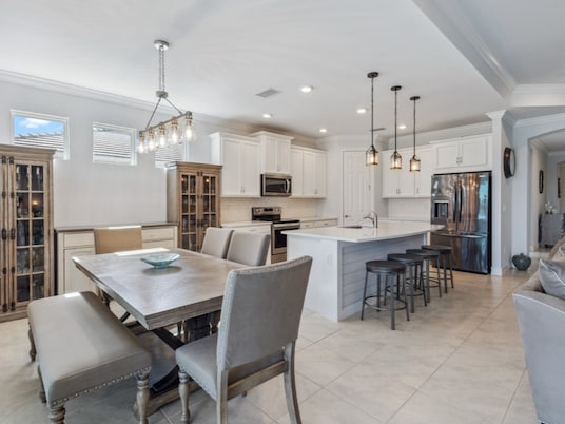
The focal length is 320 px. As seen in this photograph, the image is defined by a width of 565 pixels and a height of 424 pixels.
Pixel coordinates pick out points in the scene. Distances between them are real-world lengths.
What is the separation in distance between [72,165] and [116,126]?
78 centimetres

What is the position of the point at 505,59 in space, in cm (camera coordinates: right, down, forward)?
(258, -177, 365)

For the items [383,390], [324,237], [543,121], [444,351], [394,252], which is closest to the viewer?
[383,390]

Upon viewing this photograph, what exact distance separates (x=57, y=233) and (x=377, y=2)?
387 cm

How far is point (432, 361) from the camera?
2517 mm

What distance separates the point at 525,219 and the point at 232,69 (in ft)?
18.3

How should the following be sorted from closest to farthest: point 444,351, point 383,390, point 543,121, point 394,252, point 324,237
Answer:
point 383,390
point 444,351
point 324,237
point 394,252
point 543,121

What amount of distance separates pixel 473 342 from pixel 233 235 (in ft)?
7.74

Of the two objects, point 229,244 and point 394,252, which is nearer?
point 229,244

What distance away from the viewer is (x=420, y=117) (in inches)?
208

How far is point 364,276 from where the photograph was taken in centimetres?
371

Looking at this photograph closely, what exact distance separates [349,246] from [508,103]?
3.42 meters

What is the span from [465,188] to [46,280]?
6.10 metres

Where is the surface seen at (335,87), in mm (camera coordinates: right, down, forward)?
(656, -1548, 3868)

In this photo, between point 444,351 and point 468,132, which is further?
point 468,132

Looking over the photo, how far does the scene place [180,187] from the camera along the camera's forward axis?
4.56 m

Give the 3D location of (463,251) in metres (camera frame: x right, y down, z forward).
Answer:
(3.08, 0.67, 5.44)

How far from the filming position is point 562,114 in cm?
509

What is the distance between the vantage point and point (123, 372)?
160 cm

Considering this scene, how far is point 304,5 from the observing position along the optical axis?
2235 mm

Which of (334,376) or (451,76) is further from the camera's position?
(451,76)

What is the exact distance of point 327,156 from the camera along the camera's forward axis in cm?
698

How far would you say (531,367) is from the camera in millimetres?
1706
